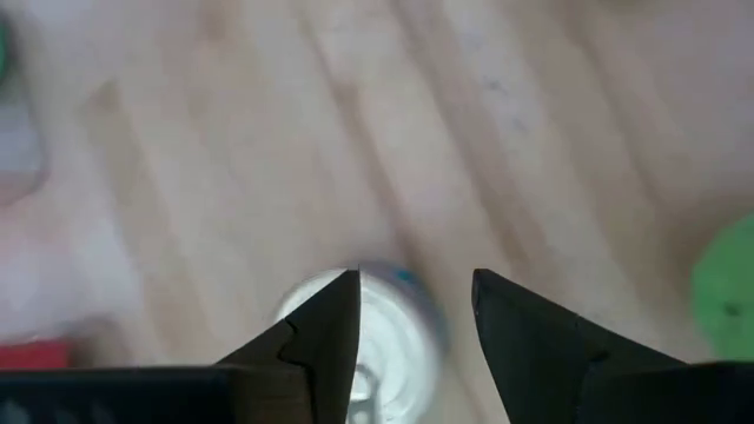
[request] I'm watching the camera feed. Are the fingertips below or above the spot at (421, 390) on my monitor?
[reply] In the image, the fingertips are above the spot at (421, 390).
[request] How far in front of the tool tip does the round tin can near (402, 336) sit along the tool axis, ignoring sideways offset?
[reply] 0.057 m more.
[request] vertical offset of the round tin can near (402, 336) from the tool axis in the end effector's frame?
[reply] Move the gripper 0.062 m down.
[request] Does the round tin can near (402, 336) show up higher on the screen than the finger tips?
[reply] No.
